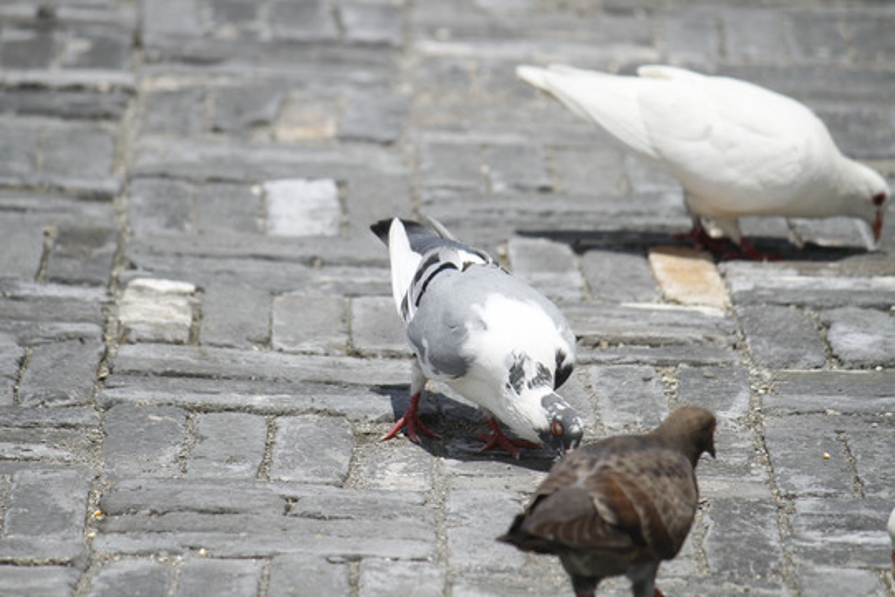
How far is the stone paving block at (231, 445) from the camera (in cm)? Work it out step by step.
Edge pixels: (189, 450), (265, 450)
Actual span ≈ 26.1 cm
Span in pixels = 265 − 189 = 76 px
Focal length ≈ 2630 px
Depth = focal length × actual span / span in pixels = 2630 × 26.1 / 76 = 903.2 cm
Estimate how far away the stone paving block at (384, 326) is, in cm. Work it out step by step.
Edge pixels: (350, 328), (403, 328)
Actual span ≈ 21.8 cm
Span in pixels = 403 − 350 = 53 px
Depth = focal length × actual span / span in pixels = 2630 × 21.8 / 53 = 1081.8 cm
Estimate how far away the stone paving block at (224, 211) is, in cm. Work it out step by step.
Edge pixels: (195, 208), (261, 208)
Actual span ≈ 31.4 cm
Span in pixels = 261 − 195 = 66 px
Depth = focal length × actual span / span in pixels = 2630 × 31.4 / 66 = 1251.2 cm
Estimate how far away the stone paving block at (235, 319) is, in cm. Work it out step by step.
Edge pixels: (201, 314), (270, 314)
Actual span ≈ 28.7 cm
Span in pixels = 270 − 201 = 69 px
Depth = focal length × actual span / span in pixels = 2630 × 28.7 / 69 = 1093.9 cm
